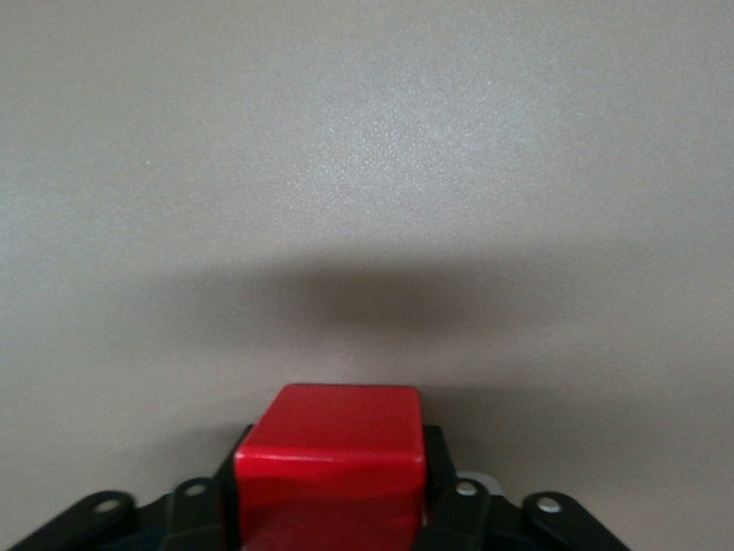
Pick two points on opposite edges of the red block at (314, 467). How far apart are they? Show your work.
True size ~ 4.9 cm
Edge pixels: (235, 467), (424, 467)
Apparent size = 424 - 235 = 189 px
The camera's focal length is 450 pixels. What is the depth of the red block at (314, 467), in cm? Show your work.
Depth = focal length * true size / apparent size = 450 * 4.9 / 189 = 11.7 cm
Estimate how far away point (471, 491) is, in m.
0.113
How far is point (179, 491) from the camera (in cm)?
11.3
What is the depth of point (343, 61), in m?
0.147
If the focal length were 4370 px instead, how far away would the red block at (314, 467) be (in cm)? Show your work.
Depth = focal length * true size / apparent size = 4370 * 4.9 / 189 = 113.3 cm
